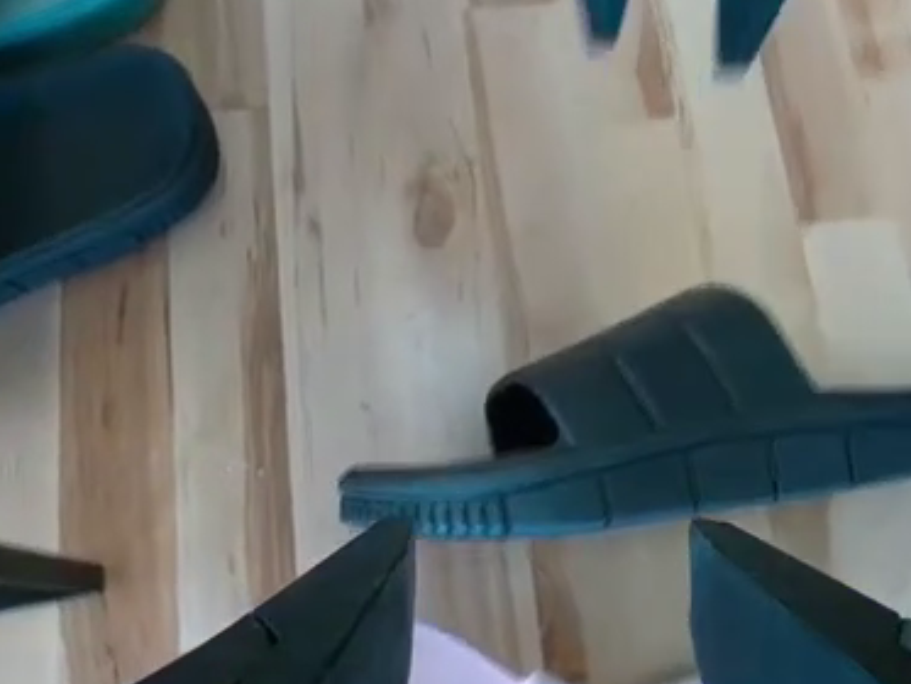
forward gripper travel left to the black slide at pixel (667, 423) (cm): 10.2
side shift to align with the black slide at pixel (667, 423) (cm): right by 3.6
